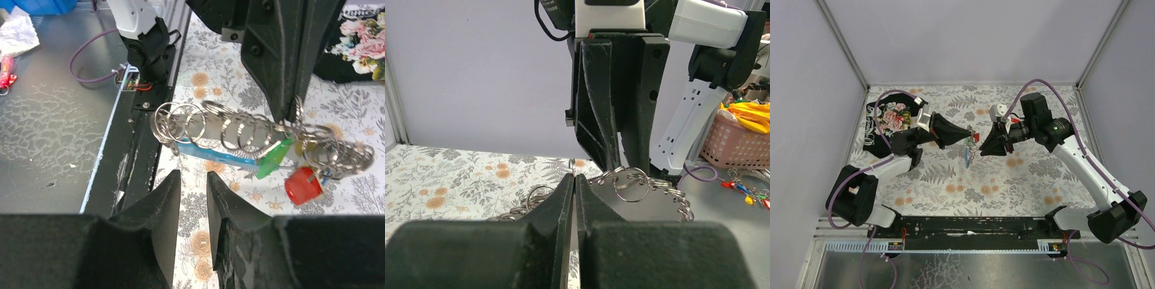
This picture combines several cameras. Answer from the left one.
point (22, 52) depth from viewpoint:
667 mm
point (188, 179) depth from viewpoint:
457 mm
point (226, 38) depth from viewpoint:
184 mm
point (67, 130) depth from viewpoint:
538 mm
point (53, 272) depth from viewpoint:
30 mm
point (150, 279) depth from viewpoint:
66 mm
